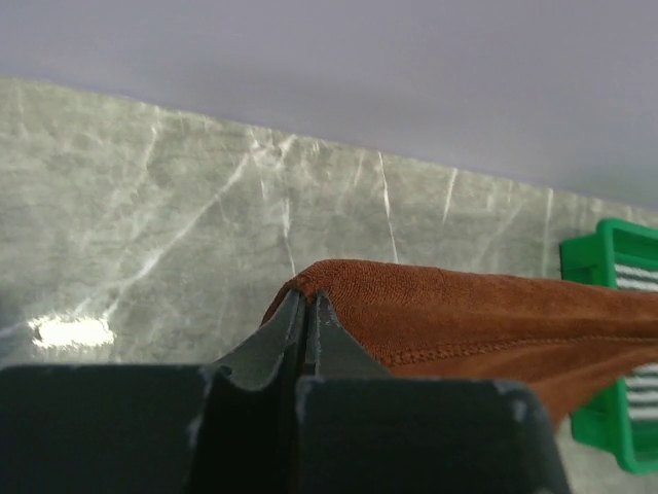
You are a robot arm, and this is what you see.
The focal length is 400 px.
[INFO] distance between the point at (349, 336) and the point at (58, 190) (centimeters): 24.9
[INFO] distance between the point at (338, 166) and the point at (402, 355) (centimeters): 21.4
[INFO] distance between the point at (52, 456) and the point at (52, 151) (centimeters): 29.3
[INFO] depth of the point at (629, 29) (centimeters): 22.7
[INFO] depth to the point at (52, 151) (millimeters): 261
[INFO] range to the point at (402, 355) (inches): 7.0
